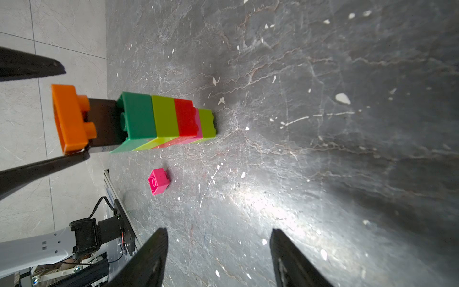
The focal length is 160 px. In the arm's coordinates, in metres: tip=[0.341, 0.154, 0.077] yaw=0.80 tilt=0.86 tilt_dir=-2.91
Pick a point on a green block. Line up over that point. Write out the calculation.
Green block: pixel (164, 116)
Going straight down, the gripper lands at: (276, 202)
Error right in the picture ≈ -0.062 m
Error up in the picture ≈ 0.070 m
Picture right, in the arm's axes = (cos(yaw), sin(yaw)) = (cos(0.80), sin(0.80)) = (0.697, 0.717)
Picture up, in the arm's axes = (-sin(yaw), cos(yaw)) = (-0.717, 0.697)
Move = error right · picture right + error up · picture up = -0.062 · (0.697, 0.717) + 0.070 · (-0.717, 0.697) = (-0.093, 0.004) m
New position = tip + move = (0.341, 0.154) + (-0.093, 0.004) = (0.248, 0.158) m
Length of the move = √((-0.093)² + 0.004²) = 0.093 m
Lined up to begin with (within 0.02 m)? 0.093 ≥ 0.02, so no
